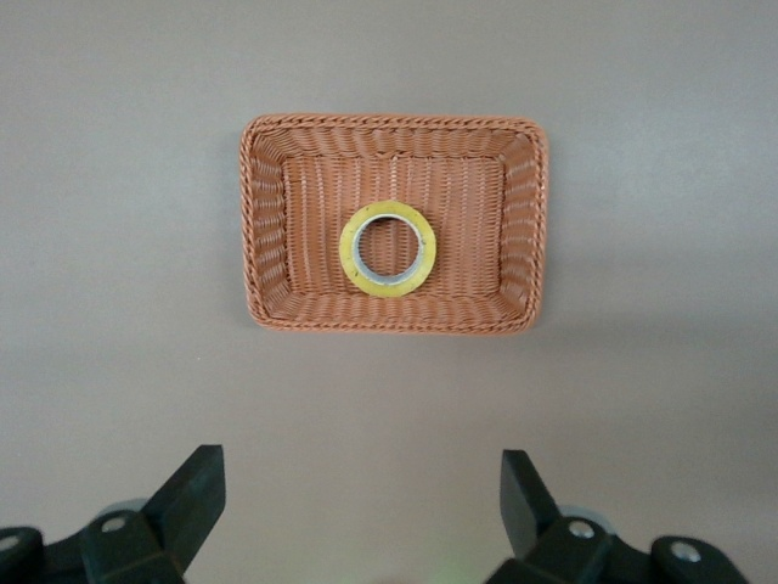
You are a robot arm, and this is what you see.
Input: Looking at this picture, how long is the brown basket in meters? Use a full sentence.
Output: Lengthwise, the brown basket comes in at around 0.342 meters.
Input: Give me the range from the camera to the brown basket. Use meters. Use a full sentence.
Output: The brown basket has a depth from the camera of 0.579 meters.
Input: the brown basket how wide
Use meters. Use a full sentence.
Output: To fit around the brown basket, the fingers should spread 0.241 meters.
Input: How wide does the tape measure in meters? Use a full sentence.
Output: Measured across, the tape comes to 0.112 meters.
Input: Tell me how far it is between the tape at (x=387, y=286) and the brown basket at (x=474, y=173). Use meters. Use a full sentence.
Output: The segment joining the tape at (x=387, y=286) and the brown basket at (x=474, y=173) has a length of 0.178 meters.
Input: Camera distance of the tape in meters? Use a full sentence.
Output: Measured from the camera, the tape is 0.556 meters away.
